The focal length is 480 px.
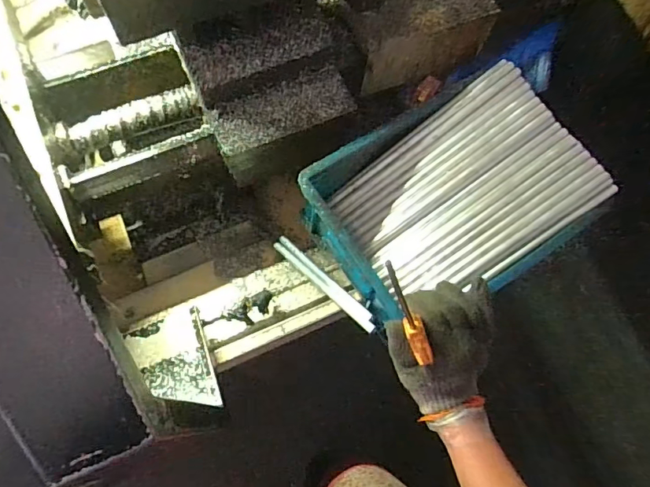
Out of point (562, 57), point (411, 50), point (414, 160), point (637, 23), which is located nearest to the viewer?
point (414, 160)

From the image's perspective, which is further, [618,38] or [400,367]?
[618,38]

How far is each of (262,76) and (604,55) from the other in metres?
0.966

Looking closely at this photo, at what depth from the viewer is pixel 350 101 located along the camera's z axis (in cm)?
65.4

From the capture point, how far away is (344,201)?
688 millimetres

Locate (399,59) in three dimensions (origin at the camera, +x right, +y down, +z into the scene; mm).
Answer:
(121, -300, 780)

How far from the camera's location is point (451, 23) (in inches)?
29.65

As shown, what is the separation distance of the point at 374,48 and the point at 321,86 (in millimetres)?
139

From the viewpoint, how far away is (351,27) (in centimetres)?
74.8

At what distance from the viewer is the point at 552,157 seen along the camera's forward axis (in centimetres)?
63.1

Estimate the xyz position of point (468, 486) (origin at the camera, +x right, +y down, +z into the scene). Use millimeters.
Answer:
(147, 249, 487)

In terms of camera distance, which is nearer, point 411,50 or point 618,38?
point 411,50

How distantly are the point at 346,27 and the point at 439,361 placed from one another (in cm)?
53.0

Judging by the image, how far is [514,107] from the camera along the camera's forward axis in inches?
25.49

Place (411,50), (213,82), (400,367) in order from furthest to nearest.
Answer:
(411,50) → (213,82) → (400,367)

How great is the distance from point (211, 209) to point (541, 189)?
20.12 inches

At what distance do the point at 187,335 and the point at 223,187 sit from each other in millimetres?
271

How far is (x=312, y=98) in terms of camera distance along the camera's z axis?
653 millimetres

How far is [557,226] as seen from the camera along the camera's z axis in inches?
23.93

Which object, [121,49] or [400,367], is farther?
[121,49]

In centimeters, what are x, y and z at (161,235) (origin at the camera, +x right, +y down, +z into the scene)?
(-27.8, -1.3, 80.8)

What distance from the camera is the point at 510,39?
137.9 cm

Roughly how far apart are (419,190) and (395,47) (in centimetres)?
24.6
